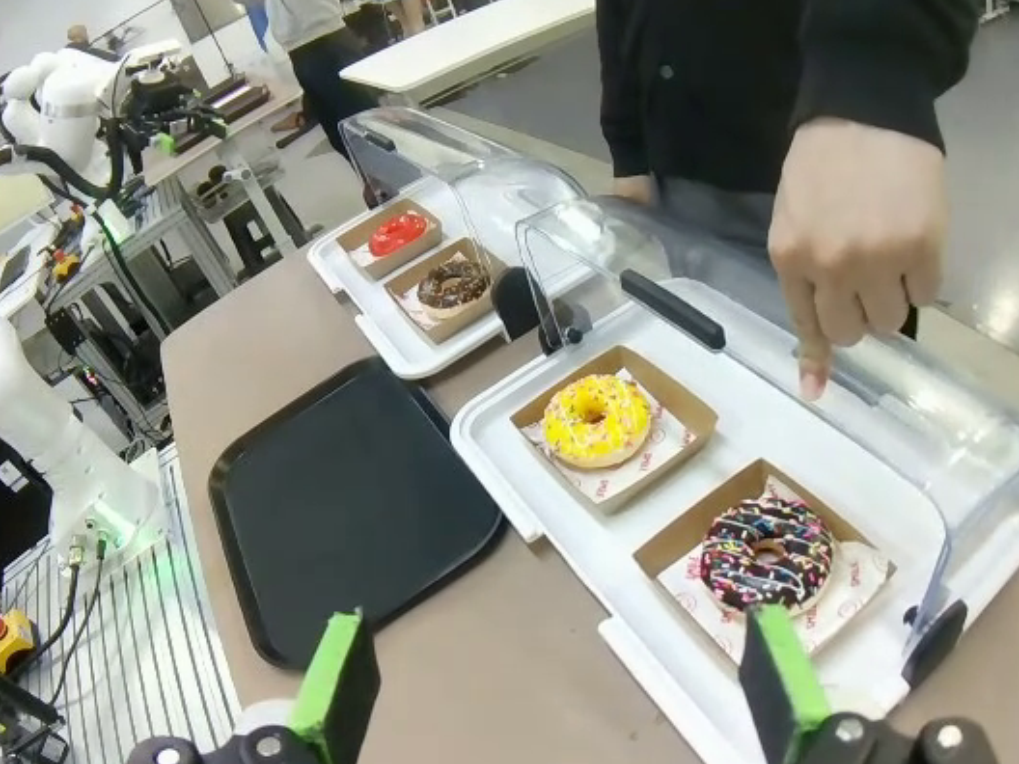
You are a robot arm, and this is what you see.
* **the yellow donut span across:** 3.5 inches.
* **depth to the black tray at (348, 506):** 25.9 inches.
